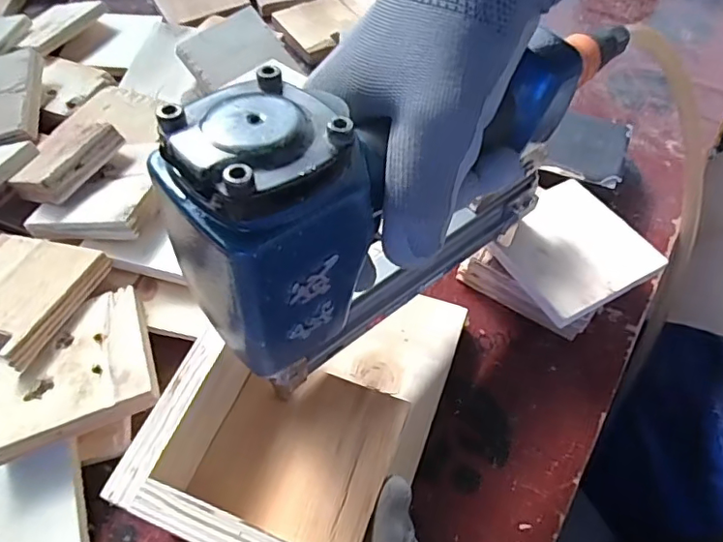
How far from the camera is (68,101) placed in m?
0.49

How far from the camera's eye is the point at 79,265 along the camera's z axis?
1.147 feet

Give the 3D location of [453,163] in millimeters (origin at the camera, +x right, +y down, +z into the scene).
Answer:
(33, -39, 197)

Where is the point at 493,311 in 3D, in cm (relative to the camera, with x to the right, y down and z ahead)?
(9.3, 2.8, 38.4)

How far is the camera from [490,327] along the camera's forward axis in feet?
1.24

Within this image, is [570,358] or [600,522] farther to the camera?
[600,522]

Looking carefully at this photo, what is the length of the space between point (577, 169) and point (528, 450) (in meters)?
0.22

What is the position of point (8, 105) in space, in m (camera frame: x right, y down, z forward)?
(-0.295, -0.139, 0.453)

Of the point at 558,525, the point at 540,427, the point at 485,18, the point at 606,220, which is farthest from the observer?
the point at 606,220

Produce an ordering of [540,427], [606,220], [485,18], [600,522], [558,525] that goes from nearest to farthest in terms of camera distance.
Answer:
[485,18] → [558,525] → [540,427] → [606,220] → [600,522]

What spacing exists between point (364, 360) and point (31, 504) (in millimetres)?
201

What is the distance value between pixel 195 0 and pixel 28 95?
21.9 centimetres

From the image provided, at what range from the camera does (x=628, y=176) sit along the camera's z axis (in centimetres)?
45.2

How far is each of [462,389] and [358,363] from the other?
7.0 centimetres

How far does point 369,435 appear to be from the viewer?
28.2 cm

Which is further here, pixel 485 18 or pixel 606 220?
pixel 606 220

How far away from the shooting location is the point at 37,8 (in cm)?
61.3

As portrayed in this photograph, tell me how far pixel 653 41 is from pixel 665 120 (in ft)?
0.40

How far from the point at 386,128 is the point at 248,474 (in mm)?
178

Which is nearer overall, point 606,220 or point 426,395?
point 426,395

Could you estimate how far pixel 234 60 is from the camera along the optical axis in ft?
1.62

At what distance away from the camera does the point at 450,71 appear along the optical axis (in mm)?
185

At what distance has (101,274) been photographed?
35.0 centimetres
